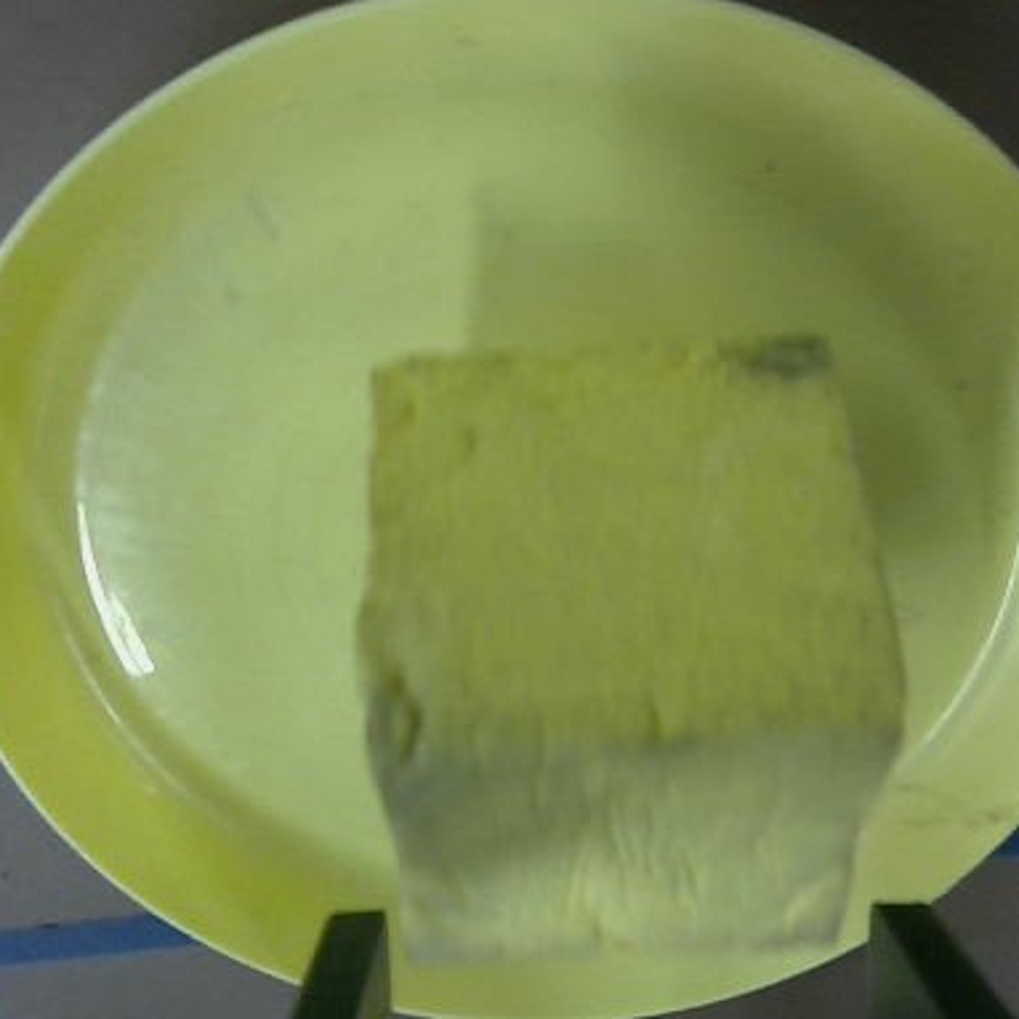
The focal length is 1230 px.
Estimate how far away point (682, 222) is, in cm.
17.6
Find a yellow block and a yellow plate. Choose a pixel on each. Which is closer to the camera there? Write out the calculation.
Yellow block: pixel (621, 645), depth ≈ 13.7 cm
Yellow plate: pixel (184, 405), depth ≈ 19.0 cm
Depths: 13.7 < 19.0
Answer: yellow block
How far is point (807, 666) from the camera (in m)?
0.14
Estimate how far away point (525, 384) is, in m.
0.14
